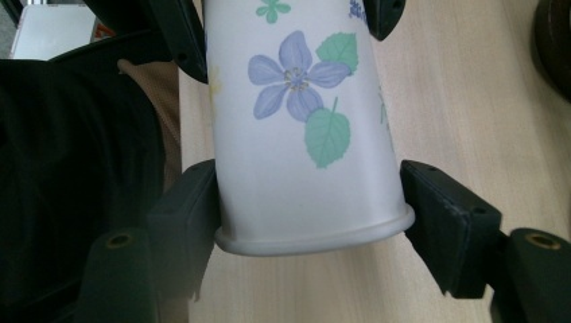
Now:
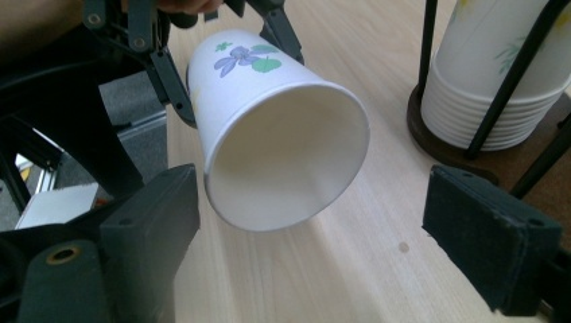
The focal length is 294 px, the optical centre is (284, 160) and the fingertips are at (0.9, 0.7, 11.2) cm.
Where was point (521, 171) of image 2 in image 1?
out of view
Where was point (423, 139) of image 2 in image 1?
[556, 51]
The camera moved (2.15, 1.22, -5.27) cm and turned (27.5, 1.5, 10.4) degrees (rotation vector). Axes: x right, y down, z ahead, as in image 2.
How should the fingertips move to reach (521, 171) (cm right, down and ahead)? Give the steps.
Match in image 1: out of view, so can't triangulate
Depth ≈ 18.0 cm
Right of the camera ≈ 14.7 cm
Down from the camera ≈ 0.7 cm
From the fingertips = (right, down, depth) - fingertips = (14.7, 0.7, 18.0) - (0.9, 0.7, 11.2) = (13.8, 0.0, 6.8) cm
Between the fingers? no
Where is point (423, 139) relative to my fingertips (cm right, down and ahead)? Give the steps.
Match in image 1: (556, 51)
Lens distortion: small
Without the rotation = (556, 51) rotated by (-27.5, -1.5, -10.4) degrees = (510, 156)
Parallax in x = 510 - 423 = 87 px
Pixels from centre = 510 - 284 = 226 px
Depth = (focal length · move right - pixels from centre · move ahead) / parallax = (294 · 2.15 - 226 · (-5.27)) / 87 = (632.1 - (-1191.02)) / 87 = 1823.12 / 87 = 21.0 cm
Right of the camera = (x - centre x) · depth / focal length = (423 - 284) · 21.0 / 294 = 9.9 cm
Down from the camera = (y - centre y) · depth / focal length = (139 - 160) · 21.0 / 294 = -1.5 cm
From the fingertips = (right, down, depth) - fingertips = (9.9, -1.5, 21.0) - (0.9, 0.7, 11.2) = (9.0, -2.2, 9.8) cm
Between the fingers? no
